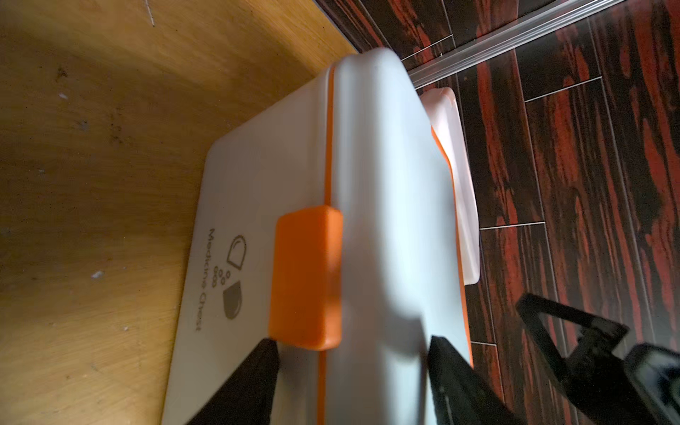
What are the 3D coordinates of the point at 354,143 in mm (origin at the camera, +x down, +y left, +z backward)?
(-26, -3, -93)

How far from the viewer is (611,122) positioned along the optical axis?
40.7 cm

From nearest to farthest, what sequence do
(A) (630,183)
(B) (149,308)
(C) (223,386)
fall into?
(C) (223,386) → (B) (149,308) → (A) (630,183)

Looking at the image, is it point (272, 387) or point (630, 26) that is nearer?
point (272, 387)

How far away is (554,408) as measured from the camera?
1.468 ft

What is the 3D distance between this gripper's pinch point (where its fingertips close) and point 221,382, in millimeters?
64

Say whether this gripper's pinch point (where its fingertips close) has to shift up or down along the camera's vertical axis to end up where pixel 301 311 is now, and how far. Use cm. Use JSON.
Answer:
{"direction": "up", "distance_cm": 2.1}

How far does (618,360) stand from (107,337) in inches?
12.64

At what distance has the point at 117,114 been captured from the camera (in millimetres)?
143

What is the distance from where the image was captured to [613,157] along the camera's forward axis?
404 mm

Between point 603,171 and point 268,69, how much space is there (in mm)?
553

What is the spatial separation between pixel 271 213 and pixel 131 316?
0.351 feet

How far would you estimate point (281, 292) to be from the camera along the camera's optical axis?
8.4 cm

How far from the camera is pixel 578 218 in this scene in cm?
42.7

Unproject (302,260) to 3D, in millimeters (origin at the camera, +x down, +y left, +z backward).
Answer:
(15, 16, -83)

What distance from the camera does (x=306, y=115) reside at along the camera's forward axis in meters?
0.112

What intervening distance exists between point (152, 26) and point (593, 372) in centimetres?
38.5

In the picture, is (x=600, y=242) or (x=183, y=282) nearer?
(x=183, y=282)

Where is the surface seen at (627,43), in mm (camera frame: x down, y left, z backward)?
(-273, -468, -399)

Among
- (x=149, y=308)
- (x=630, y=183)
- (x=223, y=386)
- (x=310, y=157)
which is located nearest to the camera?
(x=223, y=386)

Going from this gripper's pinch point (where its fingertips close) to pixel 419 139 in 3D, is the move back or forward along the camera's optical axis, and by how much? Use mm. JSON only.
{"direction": "forward", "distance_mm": 24}

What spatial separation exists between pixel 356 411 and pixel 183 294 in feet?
0.447

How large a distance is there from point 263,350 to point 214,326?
0.056 metres

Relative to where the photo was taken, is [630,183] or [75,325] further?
[630,183]

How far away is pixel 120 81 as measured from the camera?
146 mm

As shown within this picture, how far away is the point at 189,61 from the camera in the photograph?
0.183 metres

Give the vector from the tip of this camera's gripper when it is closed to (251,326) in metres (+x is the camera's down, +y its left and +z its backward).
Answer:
(-0.005, 0.043, -0.009)
